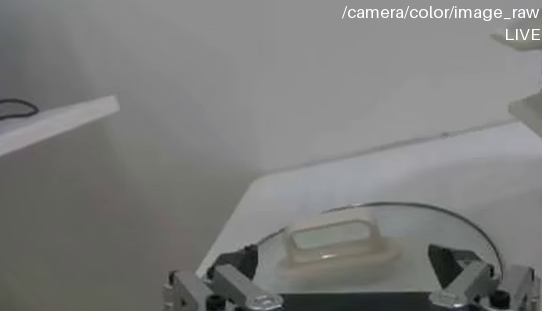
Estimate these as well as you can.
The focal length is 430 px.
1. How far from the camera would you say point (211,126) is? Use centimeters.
75.0 centimeters
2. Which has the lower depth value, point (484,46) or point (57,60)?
point (484,46)
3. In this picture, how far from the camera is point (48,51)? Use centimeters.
76.6 centimeters
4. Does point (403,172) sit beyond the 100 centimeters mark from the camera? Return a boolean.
false
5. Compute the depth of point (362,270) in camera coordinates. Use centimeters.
39.3 centimeters
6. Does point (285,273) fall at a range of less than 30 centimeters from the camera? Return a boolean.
false
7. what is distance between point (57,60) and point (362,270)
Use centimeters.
64.0 centimeters
